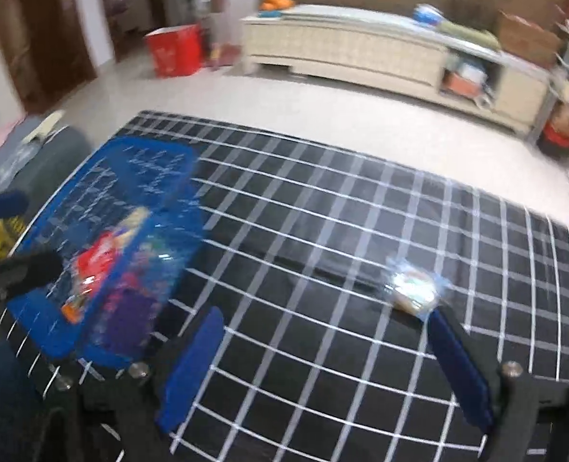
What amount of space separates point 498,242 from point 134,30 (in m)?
4.672

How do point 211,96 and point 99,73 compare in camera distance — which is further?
point 99,73

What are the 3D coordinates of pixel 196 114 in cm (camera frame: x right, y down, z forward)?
(-48.3, -61.6, 144.4)

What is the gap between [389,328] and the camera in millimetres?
295

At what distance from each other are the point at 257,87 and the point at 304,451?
5.584 feet

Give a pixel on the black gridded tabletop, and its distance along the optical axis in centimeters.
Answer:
(348,383), 26.5 centimeters

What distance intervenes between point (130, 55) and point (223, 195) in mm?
3274

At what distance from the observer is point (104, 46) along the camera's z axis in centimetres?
218.9

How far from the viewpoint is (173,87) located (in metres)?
1.719

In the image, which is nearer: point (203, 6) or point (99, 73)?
point (203, 6)

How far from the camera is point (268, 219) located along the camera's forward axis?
401 millimetres

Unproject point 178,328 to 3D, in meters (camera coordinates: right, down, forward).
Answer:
(-0.125, 0.113, 0.316)

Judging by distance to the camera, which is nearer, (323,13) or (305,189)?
(305,189)

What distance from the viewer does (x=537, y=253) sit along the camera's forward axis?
321mm

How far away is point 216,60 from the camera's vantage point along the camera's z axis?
180.7cm

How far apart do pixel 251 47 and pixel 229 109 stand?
498 millimetres

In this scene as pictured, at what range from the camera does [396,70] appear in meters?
1.298

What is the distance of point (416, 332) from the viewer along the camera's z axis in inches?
11.30

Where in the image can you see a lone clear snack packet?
(414, 289)
